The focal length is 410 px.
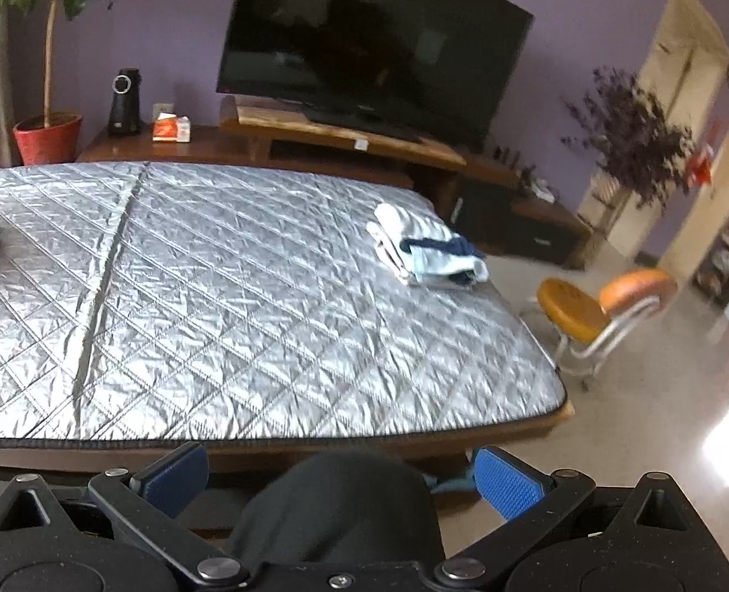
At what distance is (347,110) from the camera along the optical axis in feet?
4.63

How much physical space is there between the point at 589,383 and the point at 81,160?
182.1 cm

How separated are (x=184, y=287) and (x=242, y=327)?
102mm

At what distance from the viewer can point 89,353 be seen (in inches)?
14.43

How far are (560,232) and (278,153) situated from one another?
1.34m

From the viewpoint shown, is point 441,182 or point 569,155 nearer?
point 441,182

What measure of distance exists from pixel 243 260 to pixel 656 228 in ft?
10.72

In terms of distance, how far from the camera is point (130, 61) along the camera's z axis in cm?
124.5

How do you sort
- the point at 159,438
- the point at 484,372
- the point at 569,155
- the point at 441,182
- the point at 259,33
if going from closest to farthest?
the point at 159,438, the point at 484,372, the point at 259,33, the point at 441,182, the point at 569,155

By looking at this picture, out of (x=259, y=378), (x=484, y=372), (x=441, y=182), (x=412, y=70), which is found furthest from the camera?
(x=441, y=182)

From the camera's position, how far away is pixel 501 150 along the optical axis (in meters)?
1.91

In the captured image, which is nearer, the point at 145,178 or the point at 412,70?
the point at 145,178

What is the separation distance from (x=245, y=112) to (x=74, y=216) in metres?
0.83

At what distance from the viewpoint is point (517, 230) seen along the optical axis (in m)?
1.77

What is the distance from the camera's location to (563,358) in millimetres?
1209

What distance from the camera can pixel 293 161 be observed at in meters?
1.31

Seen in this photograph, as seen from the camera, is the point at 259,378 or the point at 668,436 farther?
the point at 668,436

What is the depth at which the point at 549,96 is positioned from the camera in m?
1.77

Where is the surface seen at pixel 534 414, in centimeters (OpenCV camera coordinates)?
(22.3, 14.7, 49.4)

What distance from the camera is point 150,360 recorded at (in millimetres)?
389

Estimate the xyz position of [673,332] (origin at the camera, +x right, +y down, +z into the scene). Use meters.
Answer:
(1.899, 0.151, 2.040)

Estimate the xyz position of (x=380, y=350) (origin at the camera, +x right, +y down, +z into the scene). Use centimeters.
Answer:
(1.9, 6.6, 50.4)

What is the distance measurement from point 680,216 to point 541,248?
1990 millimetres
